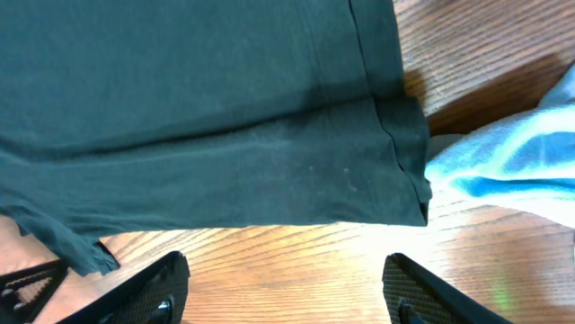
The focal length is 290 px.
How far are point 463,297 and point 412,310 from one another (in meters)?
0.02

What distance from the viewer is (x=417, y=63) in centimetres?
13.0

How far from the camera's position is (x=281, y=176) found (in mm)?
192

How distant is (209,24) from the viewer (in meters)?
0.15

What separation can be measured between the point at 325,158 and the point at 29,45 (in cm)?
21.8

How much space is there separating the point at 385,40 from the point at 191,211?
203 mm

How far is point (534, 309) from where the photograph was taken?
193 mm

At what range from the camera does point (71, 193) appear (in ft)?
1.01

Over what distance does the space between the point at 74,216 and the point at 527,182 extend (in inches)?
16.48

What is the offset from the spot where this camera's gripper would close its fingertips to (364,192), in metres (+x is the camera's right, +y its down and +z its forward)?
(0.047, -0.016, 0.077)

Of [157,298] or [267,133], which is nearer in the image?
[157,298]

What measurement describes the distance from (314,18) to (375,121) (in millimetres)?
56

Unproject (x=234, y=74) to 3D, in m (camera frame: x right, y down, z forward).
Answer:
(-0.028, -0.048, 0.161)

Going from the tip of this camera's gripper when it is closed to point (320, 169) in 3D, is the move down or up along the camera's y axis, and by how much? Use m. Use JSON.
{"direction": "up", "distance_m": 0.030}

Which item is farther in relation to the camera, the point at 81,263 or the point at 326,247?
the point at 81,263

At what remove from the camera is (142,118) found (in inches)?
8.11

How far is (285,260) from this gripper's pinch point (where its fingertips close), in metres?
0.17

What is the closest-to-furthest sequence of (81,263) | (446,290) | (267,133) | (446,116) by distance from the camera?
1. (446,290)
2. (446,116)
3. (267,133)
4. (81,263)

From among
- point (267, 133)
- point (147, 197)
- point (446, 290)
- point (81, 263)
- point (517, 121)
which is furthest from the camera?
point (81, 263)

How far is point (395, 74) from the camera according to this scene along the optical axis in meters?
0.13

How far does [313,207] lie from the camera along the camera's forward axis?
19.7cm

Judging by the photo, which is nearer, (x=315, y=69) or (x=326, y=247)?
(x=315, y=69)

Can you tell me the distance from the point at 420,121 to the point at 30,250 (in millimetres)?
632

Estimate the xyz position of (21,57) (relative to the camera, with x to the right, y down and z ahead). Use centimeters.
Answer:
(-19.2, -7.5, 21.0)

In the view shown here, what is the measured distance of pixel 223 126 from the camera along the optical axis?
0.18 m

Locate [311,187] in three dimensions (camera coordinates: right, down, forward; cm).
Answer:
(1.7, 1.7, 18.7)

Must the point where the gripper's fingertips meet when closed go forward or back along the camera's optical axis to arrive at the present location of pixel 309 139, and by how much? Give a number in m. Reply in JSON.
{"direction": "forward", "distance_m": 0.071}
